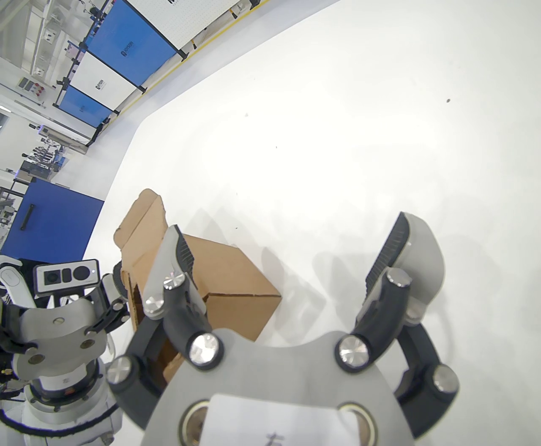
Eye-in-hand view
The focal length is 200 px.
- Depth of the spot at pixel (202, 89) minus depth of the spot at pixel (309, 41) in mm? Format: JSON
- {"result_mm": 156}
- What's the distance between the label at (270, 427) and the spot at pixel (202, 89) in mm? Format: JSON
- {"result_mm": 567}
- How far is the label at (270, 427) from me, looking through this camera in mm? Format: JSON
- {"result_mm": 44}
- At what distance from the camera does the spot at pixel (99, 151) appear in mm? Format: JSON
- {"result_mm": 3939}
- Find the depth of the spot at pixel (411, 86). Measure in mm. Format: JSON
- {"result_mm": 187}
